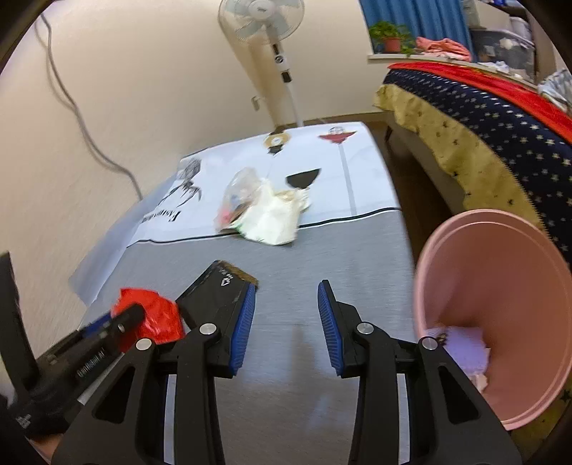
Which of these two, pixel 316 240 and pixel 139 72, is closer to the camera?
pixel 316 240

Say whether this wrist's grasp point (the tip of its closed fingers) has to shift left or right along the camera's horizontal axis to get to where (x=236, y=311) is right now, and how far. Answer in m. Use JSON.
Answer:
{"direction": "left", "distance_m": 0.022}

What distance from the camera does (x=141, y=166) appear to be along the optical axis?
0.408 m

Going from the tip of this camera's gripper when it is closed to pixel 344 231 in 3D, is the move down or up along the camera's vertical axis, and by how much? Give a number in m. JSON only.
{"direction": "up", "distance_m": 0.041}

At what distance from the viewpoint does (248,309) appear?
101 millimetres

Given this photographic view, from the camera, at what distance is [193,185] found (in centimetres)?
43.9

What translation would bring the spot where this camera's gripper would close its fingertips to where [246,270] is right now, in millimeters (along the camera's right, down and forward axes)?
(-42, 1, 102)

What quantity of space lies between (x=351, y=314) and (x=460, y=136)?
46.9cm

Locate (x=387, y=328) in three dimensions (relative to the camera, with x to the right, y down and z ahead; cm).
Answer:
(7.7, 7.1, 14.2)

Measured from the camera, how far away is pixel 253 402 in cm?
13.0

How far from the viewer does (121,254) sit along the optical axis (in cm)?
34.3

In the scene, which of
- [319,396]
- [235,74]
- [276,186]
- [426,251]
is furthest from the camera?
[235,74]

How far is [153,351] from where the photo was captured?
2.44 inches

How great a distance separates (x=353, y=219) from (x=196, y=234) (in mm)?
219

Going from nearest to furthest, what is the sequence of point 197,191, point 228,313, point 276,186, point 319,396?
point 228,313
point 319,396
point 276,186
point 197,191

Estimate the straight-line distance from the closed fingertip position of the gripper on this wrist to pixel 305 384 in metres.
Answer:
0.073

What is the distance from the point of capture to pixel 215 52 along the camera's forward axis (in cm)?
68.3

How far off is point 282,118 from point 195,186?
1.203m

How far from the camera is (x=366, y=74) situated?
1.076m

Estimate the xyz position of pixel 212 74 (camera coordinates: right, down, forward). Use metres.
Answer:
(-0.299, -0.653, 0.682)

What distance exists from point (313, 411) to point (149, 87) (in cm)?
69.2

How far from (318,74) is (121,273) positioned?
1463 millimetres

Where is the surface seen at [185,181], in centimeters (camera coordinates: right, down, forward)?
(-24.3, -13.0, 48.1)

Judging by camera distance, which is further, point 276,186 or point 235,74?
point 235,74

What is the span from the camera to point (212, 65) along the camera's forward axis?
67.3 centimetres

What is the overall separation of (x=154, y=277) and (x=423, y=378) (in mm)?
314

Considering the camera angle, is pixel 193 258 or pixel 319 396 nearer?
pixel 319 396
